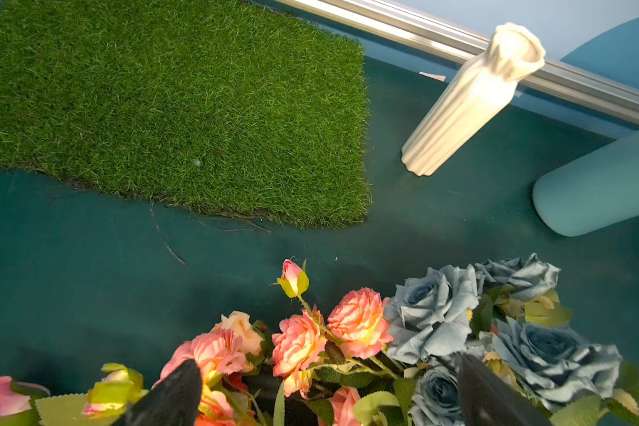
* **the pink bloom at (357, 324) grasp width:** 5.8 cm.
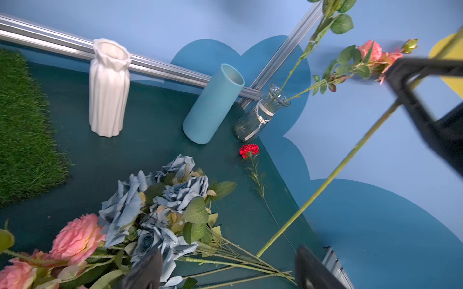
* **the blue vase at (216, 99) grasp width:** 8.3 cm.
